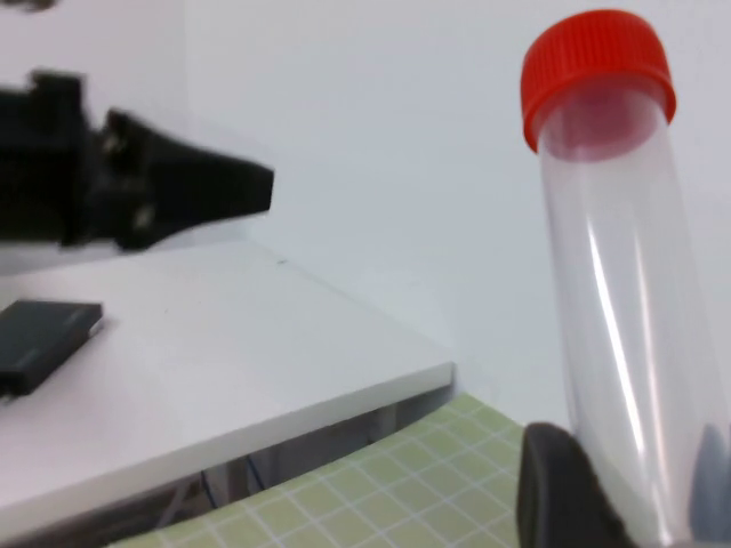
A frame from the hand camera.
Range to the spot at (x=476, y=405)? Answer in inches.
roughly 32.3 inches
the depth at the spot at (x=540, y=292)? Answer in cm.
roughly 73.3 centimeters
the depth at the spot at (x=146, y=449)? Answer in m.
roughly 0.719 meters
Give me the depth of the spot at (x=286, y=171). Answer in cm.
roughly 116.8 centimeters
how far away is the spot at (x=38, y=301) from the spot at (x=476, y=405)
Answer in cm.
roughly 64.5 centimeters
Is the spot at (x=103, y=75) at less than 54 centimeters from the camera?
no
